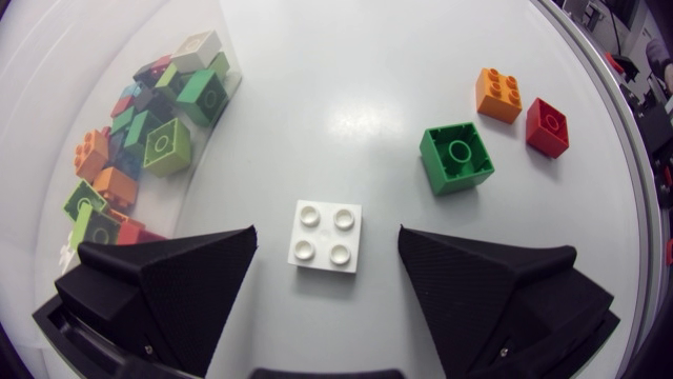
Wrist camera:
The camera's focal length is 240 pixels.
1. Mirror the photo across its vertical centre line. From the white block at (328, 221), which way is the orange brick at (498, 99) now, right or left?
Left.
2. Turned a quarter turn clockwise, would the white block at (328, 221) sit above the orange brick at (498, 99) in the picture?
Yes.
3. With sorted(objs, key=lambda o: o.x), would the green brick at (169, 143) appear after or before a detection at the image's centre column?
Before.
